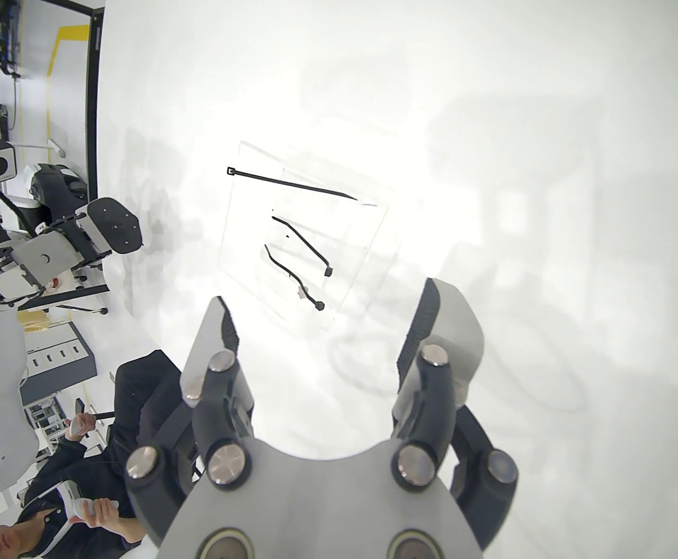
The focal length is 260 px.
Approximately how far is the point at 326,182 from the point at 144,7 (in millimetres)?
308

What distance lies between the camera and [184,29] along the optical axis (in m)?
0.224

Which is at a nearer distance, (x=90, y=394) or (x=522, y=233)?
(x=522, y=233)

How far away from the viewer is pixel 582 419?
0.130 meters

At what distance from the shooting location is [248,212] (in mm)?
230

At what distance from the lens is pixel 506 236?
0.438 ft

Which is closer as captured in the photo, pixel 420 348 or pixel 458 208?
pixel 420 348

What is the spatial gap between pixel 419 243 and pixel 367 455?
0.415 feet

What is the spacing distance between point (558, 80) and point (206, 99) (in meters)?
0.260

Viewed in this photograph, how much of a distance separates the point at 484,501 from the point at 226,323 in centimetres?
9.8

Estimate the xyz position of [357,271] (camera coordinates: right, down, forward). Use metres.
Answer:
(0.019, -0.001, 0.186)

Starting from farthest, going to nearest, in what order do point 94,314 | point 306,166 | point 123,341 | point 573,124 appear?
point 94,314, point 123,341, point 306,166, point 573,124

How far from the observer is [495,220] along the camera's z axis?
0.134 meters

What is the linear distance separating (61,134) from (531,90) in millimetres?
3045

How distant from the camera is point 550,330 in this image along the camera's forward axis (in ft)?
0.431

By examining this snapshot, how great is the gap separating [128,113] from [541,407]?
48.7 cm

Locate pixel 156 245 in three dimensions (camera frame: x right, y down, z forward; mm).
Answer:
(-224, -35, 328)

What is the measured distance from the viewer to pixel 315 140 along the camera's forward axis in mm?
180

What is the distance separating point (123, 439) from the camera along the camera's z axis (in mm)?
1013

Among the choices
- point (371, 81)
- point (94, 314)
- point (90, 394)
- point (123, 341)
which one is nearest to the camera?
point (371, 81)

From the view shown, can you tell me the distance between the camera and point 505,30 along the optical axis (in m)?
0.112

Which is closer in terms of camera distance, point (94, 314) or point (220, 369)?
point (220, 369)

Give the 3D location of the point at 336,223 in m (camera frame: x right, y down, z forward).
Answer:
(0.004, -0.036, 0.186)
